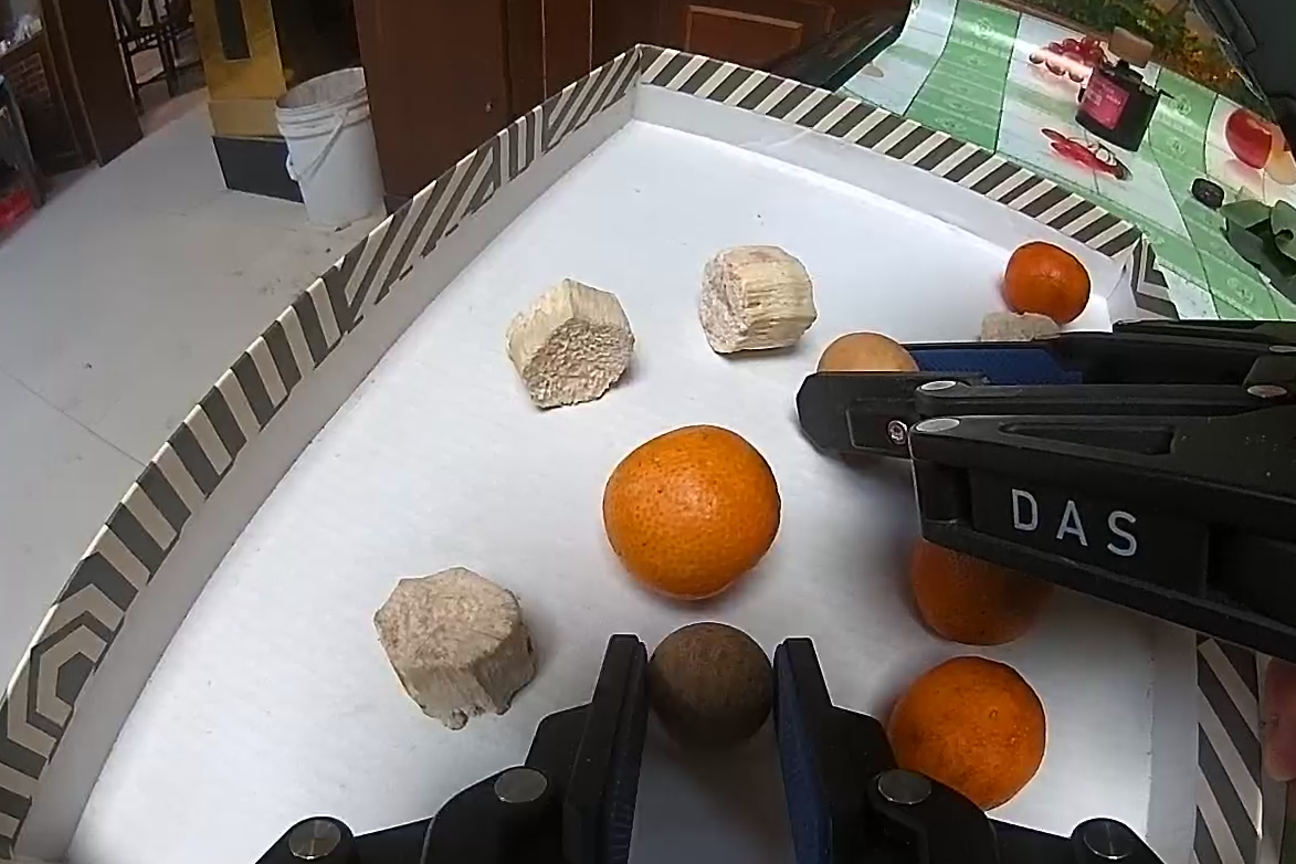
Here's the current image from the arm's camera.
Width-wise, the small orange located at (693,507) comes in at 3 cm.
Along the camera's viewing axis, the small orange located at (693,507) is 12 cm out.
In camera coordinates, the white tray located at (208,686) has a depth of 11 cm.
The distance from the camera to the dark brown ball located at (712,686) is 11 cm.
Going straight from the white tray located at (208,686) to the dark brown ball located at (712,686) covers 10 cm.
